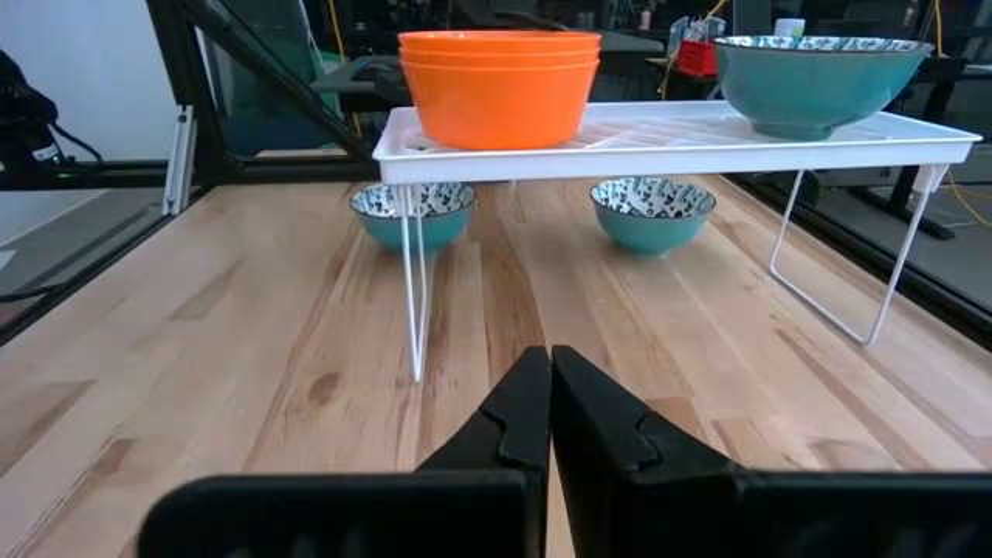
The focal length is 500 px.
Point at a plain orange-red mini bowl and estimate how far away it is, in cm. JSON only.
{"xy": [436, 59], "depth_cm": 27.1}
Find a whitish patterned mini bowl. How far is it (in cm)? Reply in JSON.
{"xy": [631, 216], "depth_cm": 45.9}
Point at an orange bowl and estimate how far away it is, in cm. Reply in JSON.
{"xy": [487, 107], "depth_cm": 27.5}
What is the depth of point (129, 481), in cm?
26.6
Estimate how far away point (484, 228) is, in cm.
56.4
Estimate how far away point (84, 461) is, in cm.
27.9
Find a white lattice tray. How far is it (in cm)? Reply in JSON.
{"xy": [667, 134], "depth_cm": 34.1}
